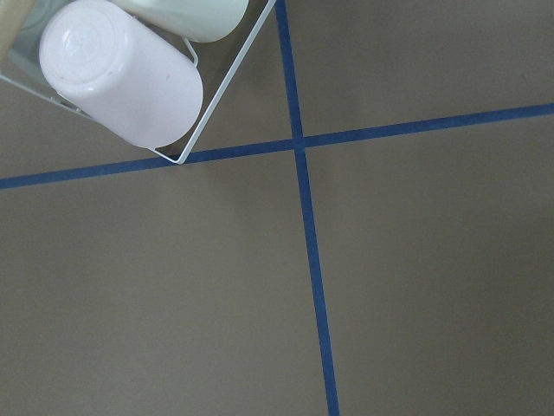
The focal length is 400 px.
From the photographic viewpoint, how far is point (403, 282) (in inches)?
14.29

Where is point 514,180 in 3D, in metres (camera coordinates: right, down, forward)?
(0.210, -0.026, 0.356)

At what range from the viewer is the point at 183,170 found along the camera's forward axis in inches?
14.83

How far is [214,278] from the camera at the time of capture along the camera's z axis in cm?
37.5

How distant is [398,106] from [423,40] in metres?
0.063

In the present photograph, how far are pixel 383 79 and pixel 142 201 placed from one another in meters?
0.249

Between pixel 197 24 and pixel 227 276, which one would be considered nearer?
pixel 197 24

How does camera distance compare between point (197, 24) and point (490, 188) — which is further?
point (490, 188)

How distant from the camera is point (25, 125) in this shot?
0.387m

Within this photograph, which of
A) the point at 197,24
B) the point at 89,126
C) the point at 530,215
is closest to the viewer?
the point at 197,24

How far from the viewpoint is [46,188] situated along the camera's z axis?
1.265 ft

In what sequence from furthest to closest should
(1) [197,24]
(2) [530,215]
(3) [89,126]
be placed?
(3) [89,126]
(2) [530,215]
(1) [197,24]

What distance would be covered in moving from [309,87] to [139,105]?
177mm

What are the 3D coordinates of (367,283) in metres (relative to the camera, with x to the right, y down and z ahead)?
(0.082, 0.067, 0.365)

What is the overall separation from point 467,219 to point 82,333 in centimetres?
37.3

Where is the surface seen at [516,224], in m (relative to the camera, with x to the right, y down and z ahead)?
(0.212, 0.013, 0.356)

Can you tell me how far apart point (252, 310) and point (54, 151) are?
0.242 meters

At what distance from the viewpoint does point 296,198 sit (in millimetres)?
370

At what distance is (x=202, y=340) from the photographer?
0.376 meters

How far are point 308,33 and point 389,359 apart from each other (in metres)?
0.305

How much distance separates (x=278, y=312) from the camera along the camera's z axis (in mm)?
371

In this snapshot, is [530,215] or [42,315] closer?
[530,215]

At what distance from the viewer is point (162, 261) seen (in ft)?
1.240
